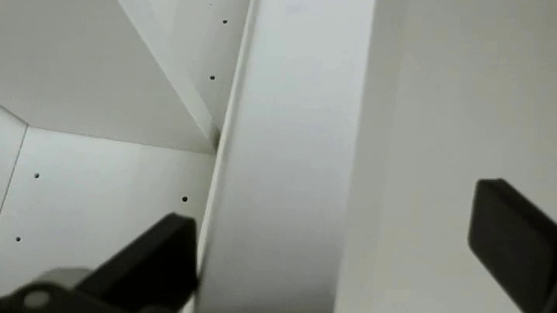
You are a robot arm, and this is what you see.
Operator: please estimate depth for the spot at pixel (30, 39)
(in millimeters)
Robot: 404 millimetres.
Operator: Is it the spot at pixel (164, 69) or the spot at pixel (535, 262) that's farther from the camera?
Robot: The spot at pixel (164, 69).
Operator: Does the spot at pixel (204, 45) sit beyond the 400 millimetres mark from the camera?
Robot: Yes.
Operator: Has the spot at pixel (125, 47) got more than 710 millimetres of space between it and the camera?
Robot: No.
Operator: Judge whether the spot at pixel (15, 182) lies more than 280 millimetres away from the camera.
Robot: Yes.
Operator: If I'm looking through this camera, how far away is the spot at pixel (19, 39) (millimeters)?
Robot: 407 millimetres.
